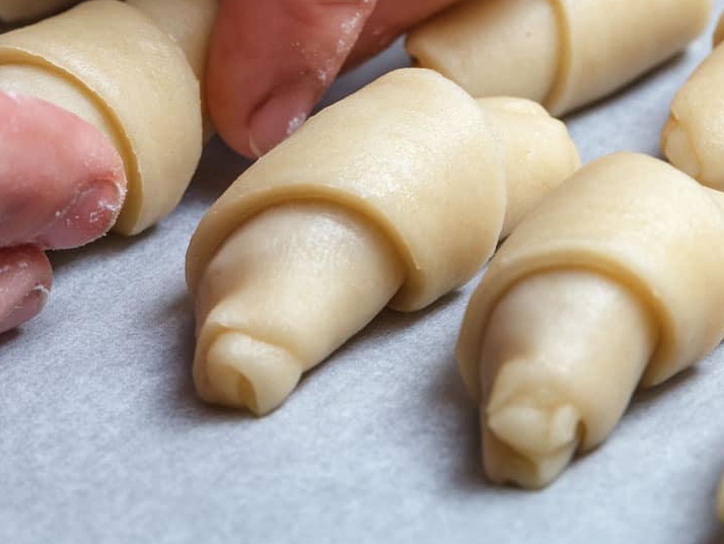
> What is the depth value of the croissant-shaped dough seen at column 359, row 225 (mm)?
347 mm
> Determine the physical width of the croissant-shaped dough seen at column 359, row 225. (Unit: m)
0.030 m
